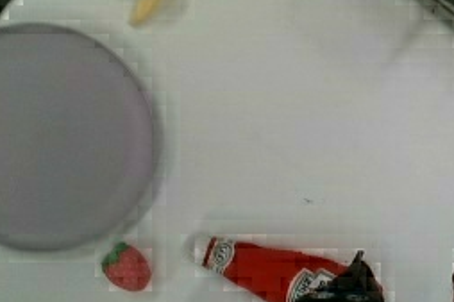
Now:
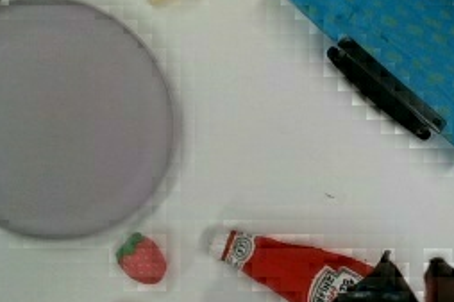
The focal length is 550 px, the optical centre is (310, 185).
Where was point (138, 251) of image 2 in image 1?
[122, 259]
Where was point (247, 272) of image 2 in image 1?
[228, 277]
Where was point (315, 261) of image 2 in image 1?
[293, 264]
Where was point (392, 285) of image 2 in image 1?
on the gripper
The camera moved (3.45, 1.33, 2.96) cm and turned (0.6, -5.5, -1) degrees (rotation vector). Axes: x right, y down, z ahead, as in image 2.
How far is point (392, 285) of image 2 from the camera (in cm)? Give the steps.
Match in image 1: it moves with the camera, so can't triangulate
Depth ≈ 14.5 cm
